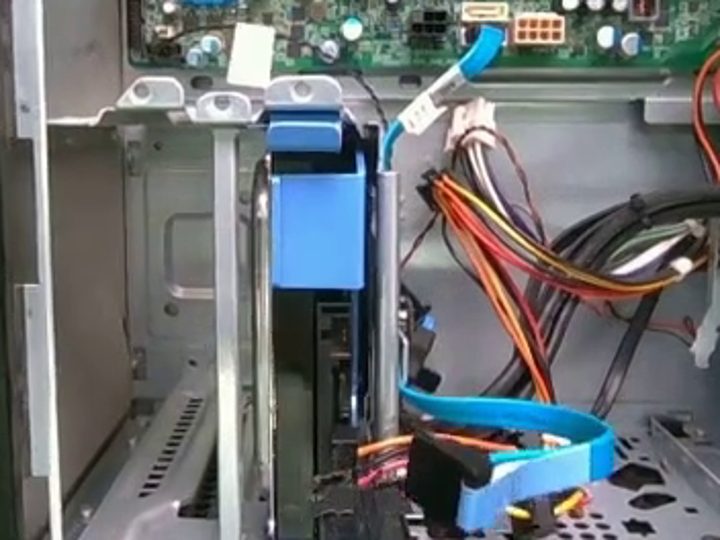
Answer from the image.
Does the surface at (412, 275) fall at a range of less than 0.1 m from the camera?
no
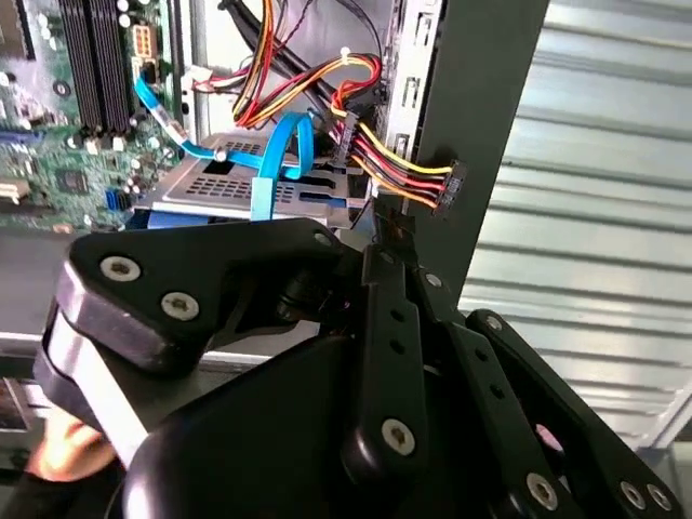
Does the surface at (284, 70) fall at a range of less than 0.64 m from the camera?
yes
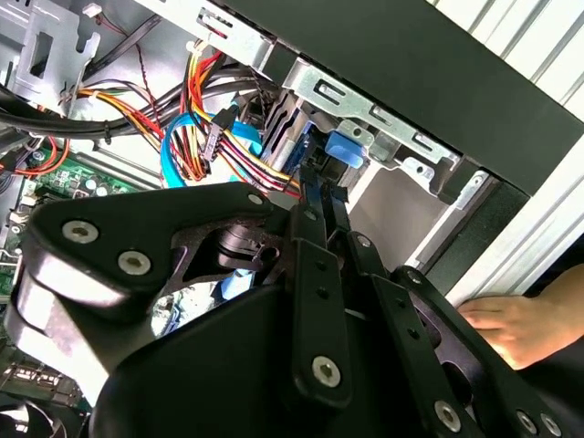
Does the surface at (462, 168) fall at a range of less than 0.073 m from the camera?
no
